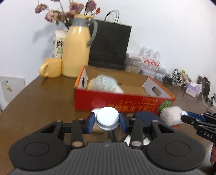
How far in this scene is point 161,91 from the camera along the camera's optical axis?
1.232 feet

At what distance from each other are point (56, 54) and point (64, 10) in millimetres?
362

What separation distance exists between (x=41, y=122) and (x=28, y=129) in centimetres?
4.1

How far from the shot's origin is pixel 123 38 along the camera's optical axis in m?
0.541

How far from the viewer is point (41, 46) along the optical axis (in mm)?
587

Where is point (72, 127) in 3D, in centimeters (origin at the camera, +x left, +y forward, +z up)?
(3.2, 8.3, -3.4)

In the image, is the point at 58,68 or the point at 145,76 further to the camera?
the point at 145,76

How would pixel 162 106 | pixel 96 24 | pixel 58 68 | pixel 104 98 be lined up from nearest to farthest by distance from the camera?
pixel 104 98, pixel 162 106, pixel 96 24, pixel 58 68

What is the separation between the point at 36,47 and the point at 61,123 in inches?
31.14

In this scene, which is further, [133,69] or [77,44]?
[133,69]

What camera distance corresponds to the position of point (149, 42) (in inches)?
26.31

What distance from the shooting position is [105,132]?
0.218m

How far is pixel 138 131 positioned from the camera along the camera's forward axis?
0.252 feet

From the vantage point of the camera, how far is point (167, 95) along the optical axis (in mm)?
333

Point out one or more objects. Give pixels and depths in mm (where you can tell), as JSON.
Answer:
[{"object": "yellow thermos", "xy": [76, 51], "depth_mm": 417}, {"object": "red cardboard box", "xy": [121, 103], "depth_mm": 266}, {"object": "clear plastic bag", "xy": [104, 83]}, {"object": "white ribbed lid", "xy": [107, 118], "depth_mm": 133}]

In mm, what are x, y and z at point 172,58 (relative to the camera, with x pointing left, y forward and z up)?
(-585, 742, 281)

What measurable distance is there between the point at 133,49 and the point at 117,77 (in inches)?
14.06

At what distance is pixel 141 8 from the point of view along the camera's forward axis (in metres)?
0.535
